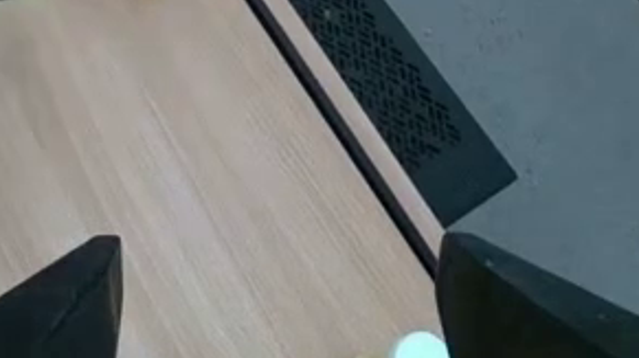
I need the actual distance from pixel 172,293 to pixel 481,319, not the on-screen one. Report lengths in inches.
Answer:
It's about 10.6 inches.
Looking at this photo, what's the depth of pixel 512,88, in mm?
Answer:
1608 millimetres, roughly.
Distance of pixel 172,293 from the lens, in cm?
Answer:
That's 34.5 centimetres.
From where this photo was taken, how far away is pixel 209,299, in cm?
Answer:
The depth is 35.0 centimetres.
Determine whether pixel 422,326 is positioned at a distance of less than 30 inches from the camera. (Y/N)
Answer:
Y
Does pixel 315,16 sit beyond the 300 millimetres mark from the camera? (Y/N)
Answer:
Y
